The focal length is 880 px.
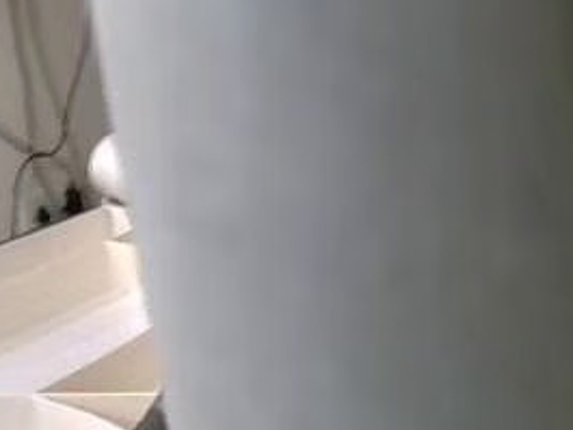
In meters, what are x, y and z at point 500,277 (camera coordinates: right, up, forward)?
(0.017, -0.005, 0.067)

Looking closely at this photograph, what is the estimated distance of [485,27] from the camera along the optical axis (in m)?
0.062

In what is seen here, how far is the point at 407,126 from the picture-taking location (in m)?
0.065

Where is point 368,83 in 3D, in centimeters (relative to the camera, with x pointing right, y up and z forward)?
(0.6, 1.0, 6.5)

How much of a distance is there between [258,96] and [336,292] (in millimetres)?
17

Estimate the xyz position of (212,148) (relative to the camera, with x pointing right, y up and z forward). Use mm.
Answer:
(-6, 6, 73)

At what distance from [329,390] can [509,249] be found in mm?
20

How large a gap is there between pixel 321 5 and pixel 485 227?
0.069 feet

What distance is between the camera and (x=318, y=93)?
0.219 feet

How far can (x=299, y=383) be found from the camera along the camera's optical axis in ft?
0.248

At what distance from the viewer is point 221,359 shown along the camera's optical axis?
80mm

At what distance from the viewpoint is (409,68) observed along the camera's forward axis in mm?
64

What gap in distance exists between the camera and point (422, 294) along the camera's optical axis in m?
0.069

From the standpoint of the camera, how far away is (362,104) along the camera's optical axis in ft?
0.215

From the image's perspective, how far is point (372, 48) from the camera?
0.064 metres
